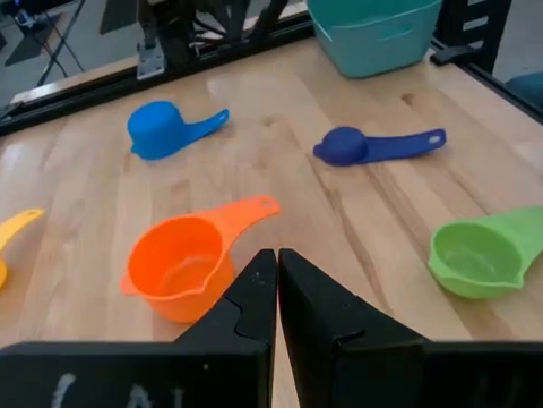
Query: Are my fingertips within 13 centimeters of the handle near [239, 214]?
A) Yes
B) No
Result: B
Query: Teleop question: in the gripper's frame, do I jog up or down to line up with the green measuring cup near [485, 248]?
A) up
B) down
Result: B
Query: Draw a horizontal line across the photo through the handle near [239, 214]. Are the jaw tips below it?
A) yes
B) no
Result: A
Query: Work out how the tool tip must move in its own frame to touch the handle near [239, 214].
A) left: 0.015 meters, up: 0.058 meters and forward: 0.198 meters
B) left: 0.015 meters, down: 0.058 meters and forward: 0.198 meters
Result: B
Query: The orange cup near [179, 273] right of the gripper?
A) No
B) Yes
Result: A
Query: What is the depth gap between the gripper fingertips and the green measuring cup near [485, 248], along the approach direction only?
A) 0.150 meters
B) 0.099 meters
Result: A
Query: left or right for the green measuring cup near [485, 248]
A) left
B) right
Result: B
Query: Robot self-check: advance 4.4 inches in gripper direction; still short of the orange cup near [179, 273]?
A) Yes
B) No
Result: A
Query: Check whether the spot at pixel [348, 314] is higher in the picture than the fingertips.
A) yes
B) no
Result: B
